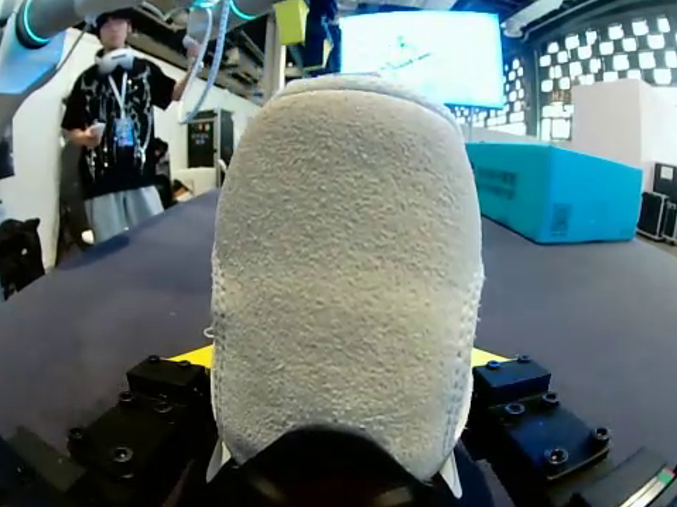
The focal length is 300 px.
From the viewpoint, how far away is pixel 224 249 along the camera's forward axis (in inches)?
2.44

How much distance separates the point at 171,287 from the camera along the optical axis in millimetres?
235

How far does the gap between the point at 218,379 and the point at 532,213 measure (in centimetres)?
44.5

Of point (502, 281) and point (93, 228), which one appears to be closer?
point (502, 281)

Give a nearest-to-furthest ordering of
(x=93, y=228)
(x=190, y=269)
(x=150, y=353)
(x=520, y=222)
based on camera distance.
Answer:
(x=150, y=353), (x=190, y=269), (x=520, y=222), (x=93, y=228)

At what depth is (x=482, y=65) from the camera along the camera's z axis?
1.29 metres

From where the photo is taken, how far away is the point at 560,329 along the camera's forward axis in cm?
17.1

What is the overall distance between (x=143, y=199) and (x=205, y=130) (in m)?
3.48

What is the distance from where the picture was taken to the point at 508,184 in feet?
1.39

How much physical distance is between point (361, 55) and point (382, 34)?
0.20m

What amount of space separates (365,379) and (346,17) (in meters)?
2.12

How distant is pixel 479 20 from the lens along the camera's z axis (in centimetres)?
117.7

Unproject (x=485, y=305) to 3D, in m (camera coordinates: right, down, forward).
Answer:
(0.117, 0.043, 0.216)

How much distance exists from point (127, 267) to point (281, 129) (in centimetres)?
30.6

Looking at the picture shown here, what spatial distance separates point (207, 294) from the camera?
22.9cm

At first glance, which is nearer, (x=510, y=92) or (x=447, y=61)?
(x=447, y=61)

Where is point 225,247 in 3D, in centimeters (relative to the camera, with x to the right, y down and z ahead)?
(-2.5, -0.1, 6.2)

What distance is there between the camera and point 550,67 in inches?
156.60

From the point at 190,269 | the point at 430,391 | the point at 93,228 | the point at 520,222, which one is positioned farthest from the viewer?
the point at 93,228

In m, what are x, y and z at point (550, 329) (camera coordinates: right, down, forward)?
(0.154, 0.059, 0.173)

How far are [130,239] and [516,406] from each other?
465 millimetres

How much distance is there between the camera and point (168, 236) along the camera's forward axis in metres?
0.37

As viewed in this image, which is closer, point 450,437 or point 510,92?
point 450,437
